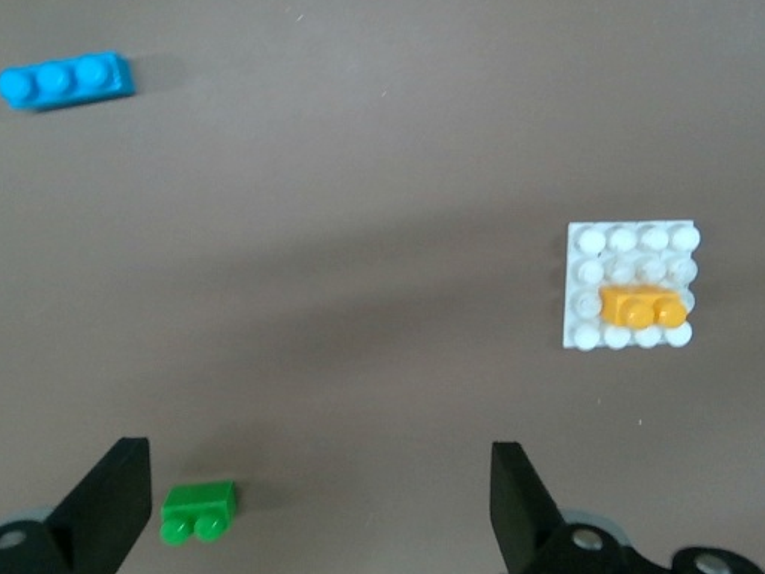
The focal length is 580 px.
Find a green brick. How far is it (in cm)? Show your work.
Location: (200, 513)
Opposite edges: (161, 516), (236, 509)
Span in pixels = sqrt((236 - 161)**2 + (516 - 509)**2) = 75 px
Actual span ~ 6.9 cm
Distance from the camera = focal length * actual span / span in pixels = 580 * 6.9 / 75 = 53.4 cm
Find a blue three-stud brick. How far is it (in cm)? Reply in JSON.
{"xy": [63, 81], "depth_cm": 47.0}
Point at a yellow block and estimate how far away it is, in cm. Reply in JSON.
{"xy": [646, 309], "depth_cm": 52.5}
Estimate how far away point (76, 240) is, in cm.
54.0
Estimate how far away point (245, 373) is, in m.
0.571
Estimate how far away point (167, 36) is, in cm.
51.5
